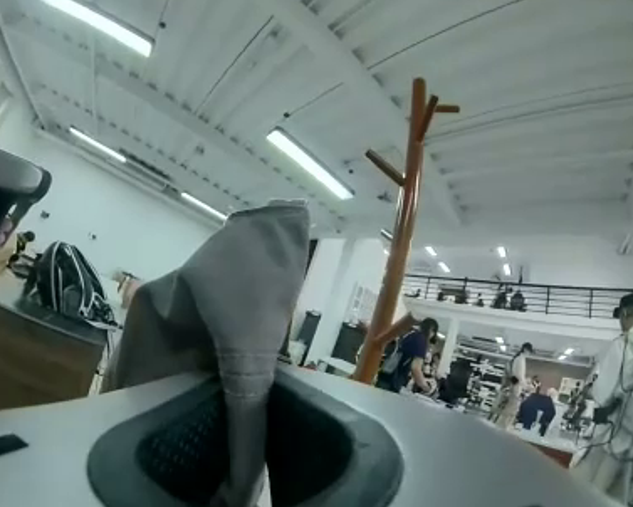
Of the spot at <188, 224> and the coat stand, which lies nearer to the camera? Not visible? Then just say "NOT_FOUND". -> The coat stand.
Tell me how far into the scene the spot at <460, 376> sits, measured from the camera. Use m. -> 5.17 metres.
If I'm looking through this camera, how far away is the spot at <52, 111>? Use m. -> 2.62 metres.
